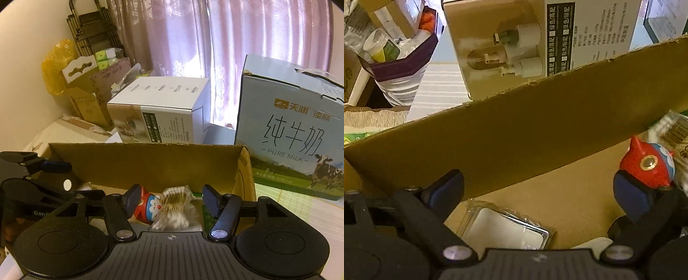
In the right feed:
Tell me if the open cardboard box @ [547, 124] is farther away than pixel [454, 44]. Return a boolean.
False
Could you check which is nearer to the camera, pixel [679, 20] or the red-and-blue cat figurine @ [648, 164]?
The red-and-blue cat figurine @ [648, 164].
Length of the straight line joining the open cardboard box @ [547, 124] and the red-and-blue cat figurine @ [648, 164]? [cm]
They're about 8 cm apart.
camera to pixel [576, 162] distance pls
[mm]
I'd estimate 257 mm.
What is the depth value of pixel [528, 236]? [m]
Roughly 0.20 m from the viewpoint.
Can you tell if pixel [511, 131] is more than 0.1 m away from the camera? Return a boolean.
True
